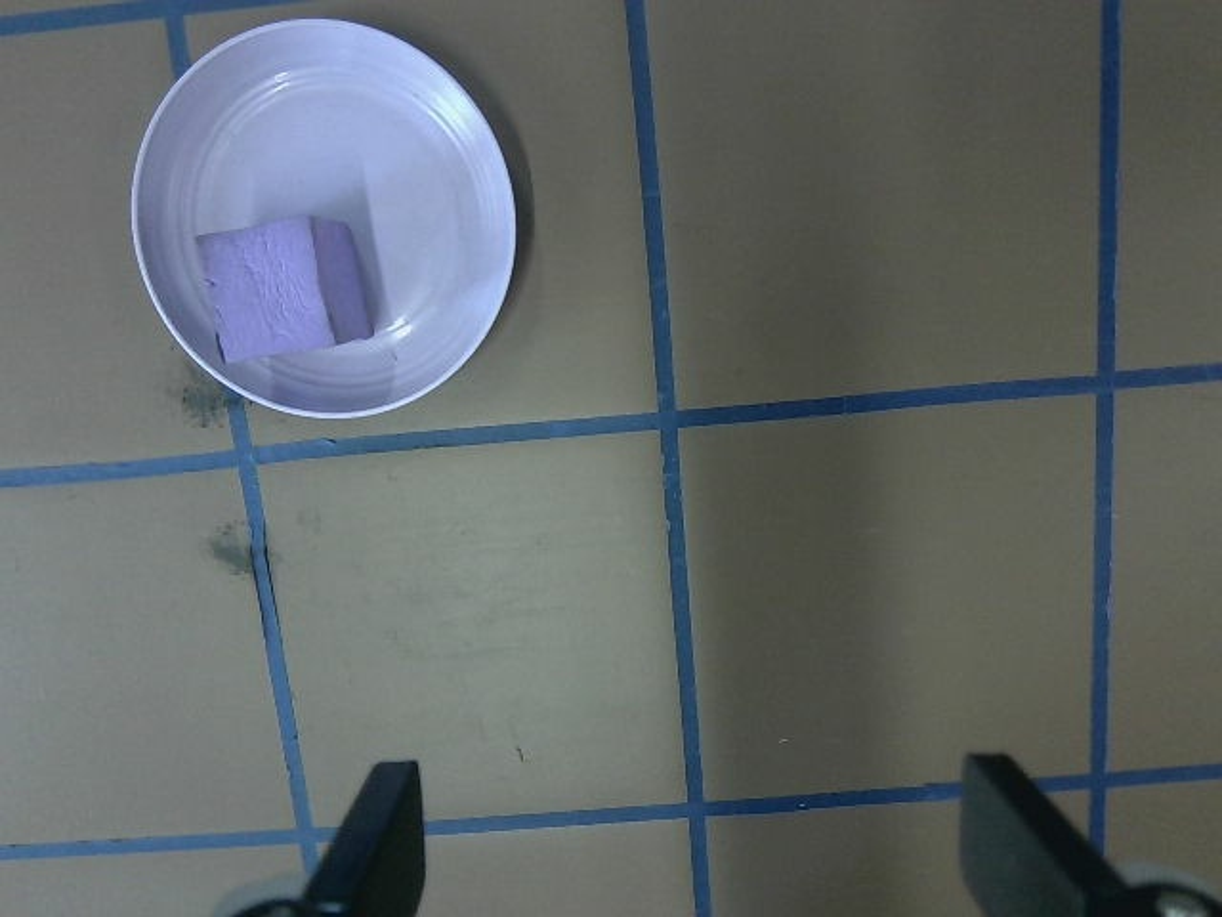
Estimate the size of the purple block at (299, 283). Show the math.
Real size ≈ 7.3 cm
Edges: (213, 301), (359, 272)
Apparent size = √((359 − 213)² + (301 − 272)²) = 149 px
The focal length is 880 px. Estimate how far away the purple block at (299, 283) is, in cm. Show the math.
Depth = focal length × real size ÷ apparent size = 880 × 7.3 ÷ 149 = 43.1 cm
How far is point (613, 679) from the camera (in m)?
0.516
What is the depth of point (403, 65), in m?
0.443
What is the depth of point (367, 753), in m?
0.528
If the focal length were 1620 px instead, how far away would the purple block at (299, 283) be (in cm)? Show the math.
Depth = focal length × real size ÷ apparent size = 1620 × 7.3 ÷ 149 = 79.4 cm
